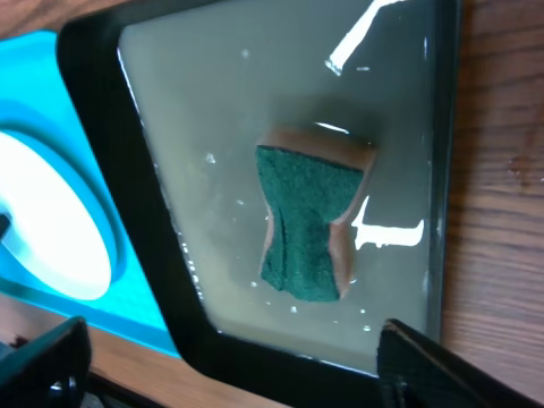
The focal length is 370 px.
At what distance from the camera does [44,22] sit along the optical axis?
22.5 cm

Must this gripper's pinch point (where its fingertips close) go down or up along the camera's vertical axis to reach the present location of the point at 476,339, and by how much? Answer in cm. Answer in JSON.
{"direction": "down", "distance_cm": 4.4}

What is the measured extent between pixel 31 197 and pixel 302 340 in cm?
28.8

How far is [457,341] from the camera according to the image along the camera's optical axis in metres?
0.232

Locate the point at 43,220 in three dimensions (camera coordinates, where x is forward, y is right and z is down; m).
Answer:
(0.351, -0.233, 0.017)

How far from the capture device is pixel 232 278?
281 millimetres

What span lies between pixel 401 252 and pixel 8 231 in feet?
1.336

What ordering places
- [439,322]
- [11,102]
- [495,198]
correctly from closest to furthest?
[495,198] → [439,322] → [11,102]

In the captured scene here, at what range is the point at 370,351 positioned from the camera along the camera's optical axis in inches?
10.38

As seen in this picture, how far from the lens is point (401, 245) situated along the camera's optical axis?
209 mm

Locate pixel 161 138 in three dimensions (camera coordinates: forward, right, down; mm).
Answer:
(234, -73, -43)

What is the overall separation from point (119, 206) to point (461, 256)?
0.201 metres

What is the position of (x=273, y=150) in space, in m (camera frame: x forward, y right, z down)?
(0.179, 0.000, -0.026)

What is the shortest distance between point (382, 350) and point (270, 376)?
0.223 m

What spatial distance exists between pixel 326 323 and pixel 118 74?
21.7 centimetres

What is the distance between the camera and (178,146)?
232 mm

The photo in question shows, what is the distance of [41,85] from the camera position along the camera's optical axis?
25.4cm

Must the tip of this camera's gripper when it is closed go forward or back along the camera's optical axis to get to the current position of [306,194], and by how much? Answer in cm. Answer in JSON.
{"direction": "forward", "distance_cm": 8.9}

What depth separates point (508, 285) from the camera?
200 millimetres

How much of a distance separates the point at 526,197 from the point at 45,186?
0.351 meters

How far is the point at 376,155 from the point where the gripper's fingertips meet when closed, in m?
0.126

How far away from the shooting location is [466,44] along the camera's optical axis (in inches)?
6.01

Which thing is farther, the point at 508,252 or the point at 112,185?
the point at 112,185

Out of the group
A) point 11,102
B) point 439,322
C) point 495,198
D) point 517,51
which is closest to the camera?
point 517,51

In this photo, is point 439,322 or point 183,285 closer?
point 439,322

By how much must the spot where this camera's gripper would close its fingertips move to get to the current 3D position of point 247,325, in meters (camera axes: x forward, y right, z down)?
(0.211, -0.010, 0.067)
